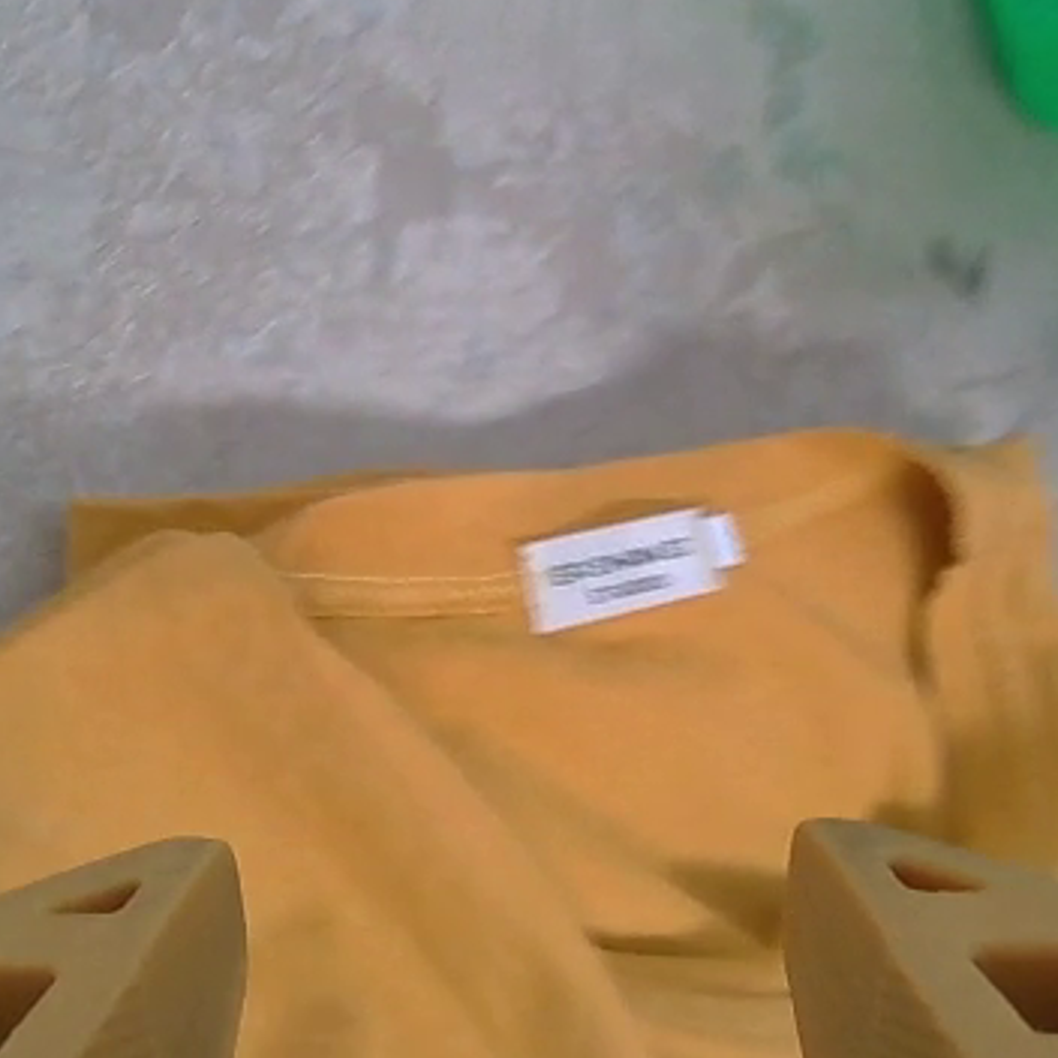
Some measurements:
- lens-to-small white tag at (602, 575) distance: 0.22 m
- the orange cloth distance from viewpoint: 0.17 m
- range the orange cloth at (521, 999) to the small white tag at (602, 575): 0.08 m
